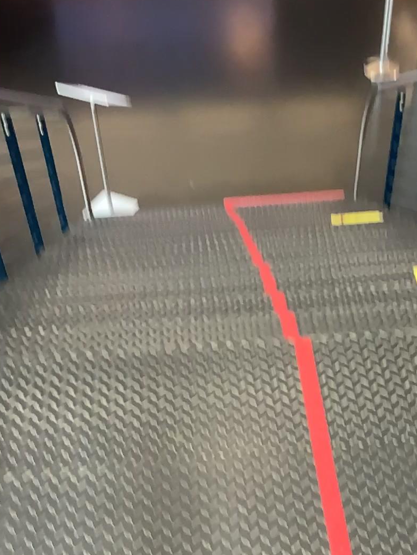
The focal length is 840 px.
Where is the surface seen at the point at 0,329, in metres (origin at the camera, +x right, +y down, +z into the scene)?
(-0.67, 0.17, 2.77)

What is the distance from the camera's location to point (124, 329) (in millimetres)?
2705

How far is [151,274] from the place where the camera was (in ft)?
12.0

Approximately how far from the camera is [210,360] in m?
2.37

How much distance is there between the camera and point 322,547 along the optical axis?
6.04ft

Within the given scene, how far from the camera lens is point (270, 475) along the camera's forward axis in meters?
2.00

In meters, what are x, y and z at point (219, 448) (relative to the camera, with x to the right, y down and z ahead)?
(0.03, 0.43, 2.07)

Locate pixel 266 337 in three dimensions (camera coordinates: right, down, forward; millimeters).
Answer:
(172, 177, 2487)

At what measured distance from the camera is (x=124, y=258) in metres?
4.08

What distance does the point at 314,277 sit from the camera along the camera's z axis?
327cm

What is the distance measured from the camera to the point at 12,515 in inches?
77.3

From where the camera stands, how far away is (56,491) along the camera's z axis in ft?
6.58
